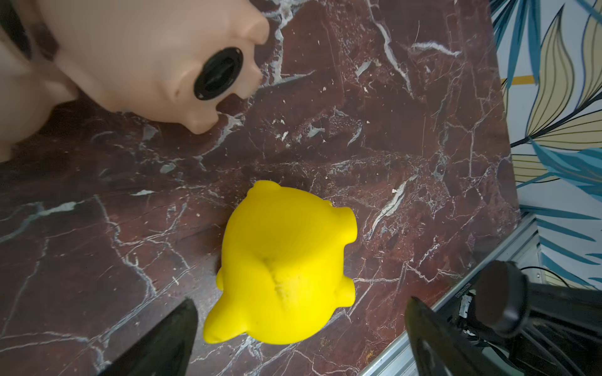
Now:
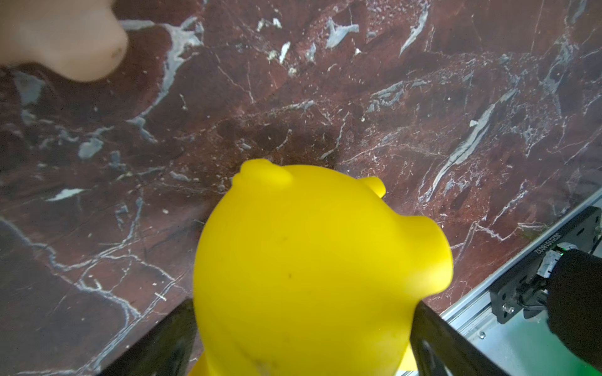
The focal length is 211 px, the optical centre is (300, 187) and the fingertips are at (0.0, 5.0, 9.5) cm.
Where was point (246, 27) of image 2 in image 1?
[266, 121]
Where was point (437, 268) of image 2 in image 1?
[352, 234]
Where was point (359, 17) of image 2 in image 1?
[325, 125]
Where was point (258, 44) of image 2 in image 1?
[271, 130]
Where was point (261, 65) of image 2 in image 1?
[271, 140]
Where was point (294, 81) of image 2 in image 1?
[288, 150]
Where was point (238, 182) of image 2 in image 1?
[253, 190]
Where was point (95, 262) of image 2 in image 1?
[142, 243]
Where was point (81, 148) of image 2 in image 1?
[162, 167]
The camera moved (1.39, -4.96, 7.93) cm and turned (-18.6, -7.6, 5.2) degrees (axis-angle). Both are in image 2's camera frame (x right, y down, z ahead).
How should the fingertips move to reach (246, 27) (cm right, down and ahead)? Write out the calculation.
Same point in image 1: (266, 121)
Lens distortion: small
With the camera's turn undone = (266, 121) rotated by (18.6, 7.6, -5.2) degrees = (281, 39)
Disparity in x = 281 − 246 = 35 px
Pixels from centre = 281 − 300 = -19 px
Depth = (focal length × move right − pixels from centre × move ahead) / disparity = (211 × 1.39 − (-19) × 7.93) / 35 = (293.29 − (-150.67)) / 35 = 443.96 / 35 = 12.7 cm
Right of the camera ≈ -3.2 cm
Down from the camera ≈ -9.0 cm
From the fingertips = (right, down, depth) − fingertips = (-3.2, -9.0, 12.7) − (0.0, 5.0, 9.5) = (-3.2, -14.0, 3.2) cm
If I closed now, would that point be between the fingertips? no
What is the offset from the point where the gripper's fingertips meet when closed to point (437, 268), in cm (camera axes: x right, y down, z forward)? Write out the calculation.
Same point in image 1: (352, 234)
Lens distortion: small
With the camera's turn undone = (352, 234) rotated by (18.6, 7.6, -5.2) degrees = (383, 159)
Disparity in y = 159 − 268 = -109 px
Pixels from centre = 159 − 187 = -28 px
Depth = (focal length × move down − pixels from centre × move ahead) / disparity = (211 × (-4.96) − (-28) × 7.93) / (-109) = (-1046.56 − (-222.04)) / (-109) = -824.52 / (-109) = 7.6 cm
Right of the camera = (x − centre x) × depth / focal length = (437 − 300) × 7.6 / 211 = 4.9 cm
Down from the camera = (y − centre y) × depth / focal length = (268 − 187) × 7.6 / 211 = 2.9 cm
From the fingertips = (right, down, depth) − fingertips = (4.9, 2.9, 7.6) − (0.0, 5.0, 9.5) = (4.9, -2.1, -1.9) cm
If I closed now, would that point be between the fingertips? no
